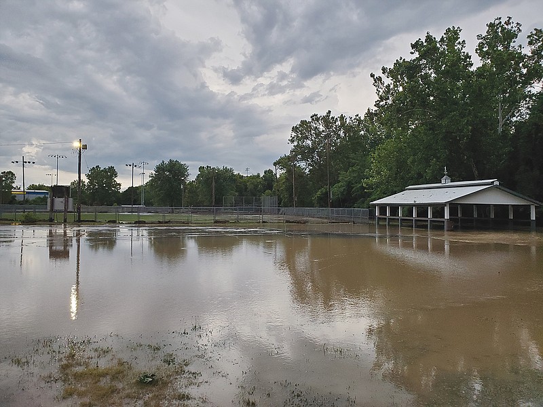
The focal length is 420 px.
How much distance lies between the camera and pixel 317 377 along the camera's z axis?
5.05 m

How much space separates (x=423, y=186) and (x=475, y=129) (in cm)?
721

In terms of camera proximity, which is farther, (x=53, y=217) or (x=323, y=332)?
(x=53, y=217)

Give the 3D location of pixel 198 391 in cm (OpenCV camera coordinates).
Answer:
(-80, 207, 462)

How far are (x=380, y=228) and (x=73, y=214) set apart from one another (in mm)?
33448

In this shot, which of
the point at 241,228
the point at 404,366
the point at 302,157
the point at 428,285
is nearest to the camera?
the point at 404,366

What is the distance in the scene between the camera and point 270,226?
121 ft

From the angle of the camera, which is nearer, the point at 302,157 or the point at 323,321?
the point at 323,321

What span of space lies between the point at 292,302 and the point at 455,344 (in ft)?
11.3

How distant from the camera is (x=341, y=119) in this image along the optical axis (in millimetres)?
72562

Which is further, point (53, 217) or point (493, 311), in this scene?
point (53, 217)

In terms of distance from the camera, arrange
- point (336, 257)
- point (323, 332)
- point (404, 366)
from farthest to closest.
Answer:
point (336, 257) → point (323, 332) → point (404, 366)

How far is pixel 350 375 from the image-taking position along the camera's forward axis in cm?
512

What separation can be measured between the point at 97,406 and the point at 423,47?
41.3 meters

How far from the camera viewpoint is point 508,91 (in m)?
44.7

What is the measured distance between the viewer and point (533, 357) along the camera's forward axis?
5.76 metres

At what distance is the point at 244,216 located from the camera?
52125 millimetres

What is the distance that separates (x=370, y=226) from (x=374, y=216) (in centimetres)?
780

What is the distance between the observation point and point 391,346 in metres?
6.16

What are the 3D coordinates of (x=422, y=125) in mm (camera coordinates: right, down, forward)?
(14517, -7536, 40281)

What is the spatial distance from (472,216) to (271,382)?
129ft

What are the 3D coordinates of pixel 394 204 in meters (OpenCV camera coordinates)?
(10.70, 0.09, 36.41)

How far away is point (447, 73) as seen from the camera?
3803 centimetres
